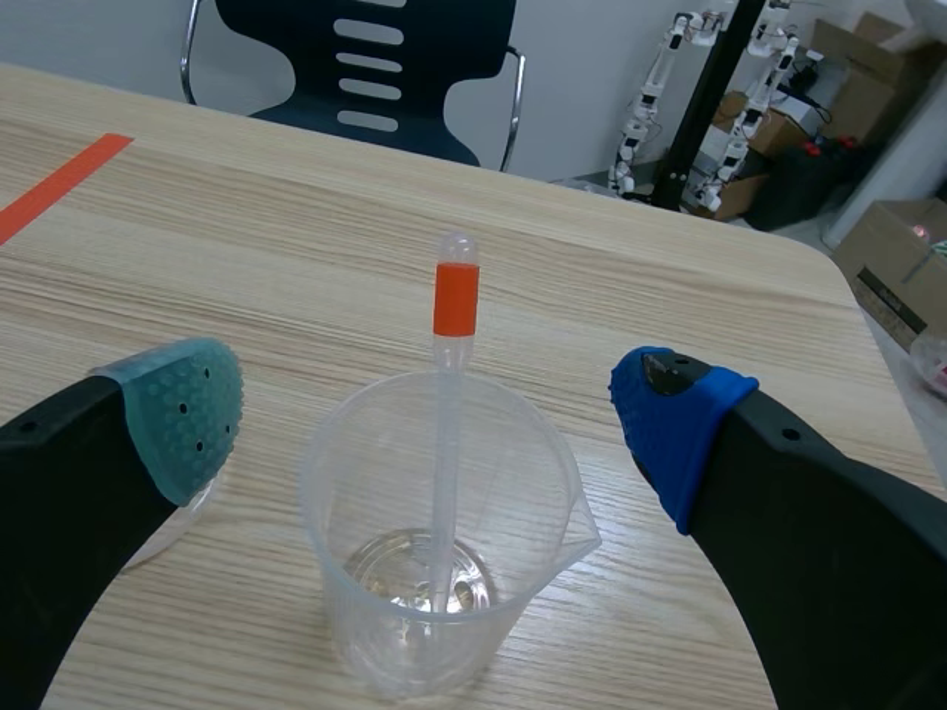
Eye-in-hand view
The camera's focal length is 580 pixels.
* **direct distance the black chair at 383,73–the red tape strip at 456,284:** 92.9 cm.
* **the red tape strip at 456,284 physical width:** 1.2 cm.
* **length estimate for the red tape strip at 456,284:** 2.1 cm.
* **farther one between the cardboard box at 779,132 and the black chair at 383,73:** The cardboard box.
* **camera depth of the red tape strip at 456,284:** 16.4 cm.
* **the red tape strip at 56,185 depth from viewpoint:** 35.5 cm.
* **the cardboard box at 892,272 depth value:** 151.7 cm.
